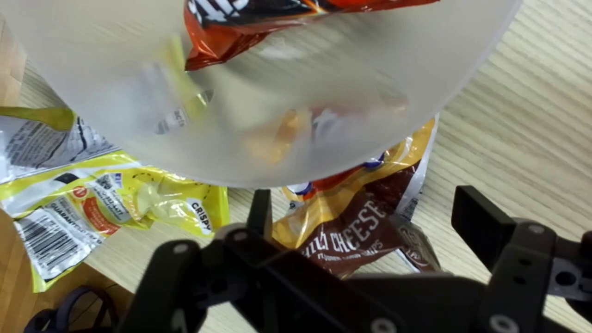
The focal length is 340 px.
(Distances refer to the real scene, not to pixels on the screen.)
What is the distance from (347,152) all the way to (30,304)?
1789 millimetres

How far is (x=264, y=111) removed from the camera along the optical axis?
0.195 meters

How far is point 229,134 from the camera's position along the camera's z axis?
0.573 ft

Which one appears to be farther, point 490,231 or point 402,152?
point 402,152

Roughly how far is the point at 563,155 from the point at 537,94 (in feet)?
0.123

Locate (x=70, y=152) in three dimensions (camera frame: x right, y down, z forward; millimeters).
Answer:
(-133, -8, 198)

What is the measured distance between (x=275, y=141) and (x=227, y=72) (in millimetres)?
61

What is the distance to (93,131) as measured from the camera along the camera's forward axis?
0.659 feet

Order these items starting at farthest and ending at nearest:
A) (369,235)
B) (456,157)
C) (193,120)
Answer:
(456,157) > (193,120) > (369,235)

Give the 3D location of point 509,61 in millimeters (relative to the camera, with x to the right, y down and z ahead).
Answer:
(111, -55, 177)

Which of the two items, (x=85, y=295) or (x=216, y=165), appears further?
(x=85, y=295)

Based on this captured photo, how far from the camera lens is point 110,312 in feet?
4.137

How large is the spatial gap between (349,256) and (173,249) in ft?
0.269

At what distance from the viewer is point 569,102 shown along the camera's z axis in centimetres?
17.7

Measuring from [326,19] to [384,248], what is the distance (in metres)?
0.128

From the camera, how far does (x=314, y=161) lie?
5.54 inches

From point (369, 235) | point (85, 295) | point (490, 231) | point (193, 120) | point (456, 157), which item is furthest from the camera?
point (85, 295)

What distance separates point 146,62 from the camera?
173 millimetres

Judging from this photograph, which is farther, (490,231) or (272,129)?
(272,129)

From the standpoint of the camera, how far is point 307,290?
0.274 feet

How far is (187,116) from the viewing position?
175mm

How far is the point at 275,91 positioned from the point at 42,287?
0.189 meters

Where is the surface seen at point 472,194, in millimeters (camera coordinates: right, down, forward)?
(75, 12, 146)
